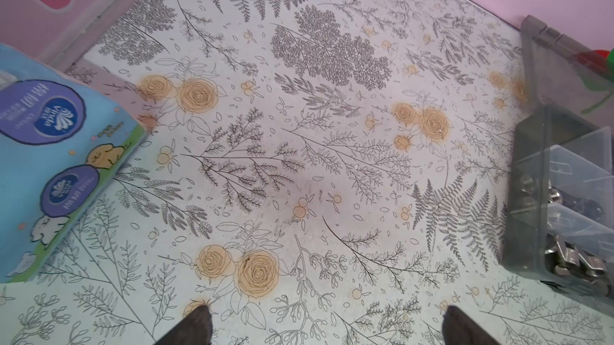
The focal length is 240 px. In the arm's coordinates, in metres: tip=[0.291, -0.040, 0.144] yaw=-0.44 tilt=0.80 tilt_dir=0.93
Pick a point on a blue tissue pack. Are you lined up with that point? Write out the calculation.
Blue tissue pack: at (55, 152)
Going straight down, the gripper lands at: (296, 289)
Error right in the image ≈ -0.172 m
Error up in the image ≈ 0.089 m
Image right, in the arm's axes = (cos(yaw), sin(yaw)) = (cos(-0.44), sin(-0.44)) = (0.905, -0.426)
Image up, in the arm's axes = (-sin(yaw), cos(yaw)) = (0.426, 0.905)
Move = error right · image right + error up · image up = -0.172 · (0.905, -0.426) + 0.089 · (0.426, 0.905) = (-0.118, 0.154) m
New position = tip + move = (0.291, -0.040) + (-0.118, 0.154) = (0.173, 0.114) m
Length of the move = √((-0.118)² + 0.154²) = 0.194 m
Lined up (within 0.02 m)? 0.194 ≥ 0.02, so no
